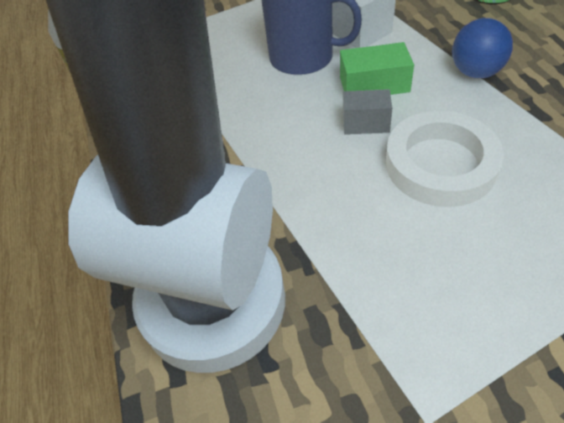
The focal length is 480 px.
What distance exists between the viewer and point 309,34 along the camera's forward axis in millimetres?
570

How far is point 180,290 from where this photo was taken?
300 mm

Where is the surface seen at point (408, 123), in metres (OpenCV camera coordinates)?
(0.133, -0.093, 0.505)

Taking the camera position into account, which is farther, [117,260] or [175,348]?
[175,348]

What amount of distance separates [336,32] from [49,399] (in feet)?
3.23

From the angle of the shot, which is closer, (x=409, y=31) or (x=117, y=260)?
(x=117, y=260)

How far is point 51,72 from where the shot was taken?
73.67 inches

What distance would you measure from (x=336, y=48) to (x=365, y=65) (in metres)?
0.11

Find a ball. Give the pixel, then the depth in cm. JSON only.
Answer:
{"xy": [482, 48], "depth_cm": 52.8}

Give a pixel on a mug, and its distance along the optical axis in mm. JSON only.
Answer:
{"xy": [304, 33], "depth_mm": 567}

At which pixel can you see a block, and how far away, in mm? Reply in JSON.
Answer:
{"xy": [377, 68], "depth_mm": 542}

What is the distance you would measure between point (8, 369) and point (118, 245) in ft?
3.48

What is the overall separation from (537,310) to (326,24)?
1.278ft

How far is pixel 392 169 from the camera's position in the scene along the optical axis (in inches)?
18.85

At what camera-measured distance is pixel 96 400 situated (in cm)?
107.8

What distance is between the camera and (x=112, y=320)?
42.6 centimetres

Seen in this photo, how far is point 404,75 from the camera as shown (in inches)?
21.73

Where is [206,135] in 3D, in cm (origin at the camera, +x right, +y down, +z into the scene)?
(-4.1, -4.2, 26.7)

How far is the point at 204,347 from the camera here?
14.33 inches

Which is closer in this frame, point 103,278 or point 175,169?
point 175,169
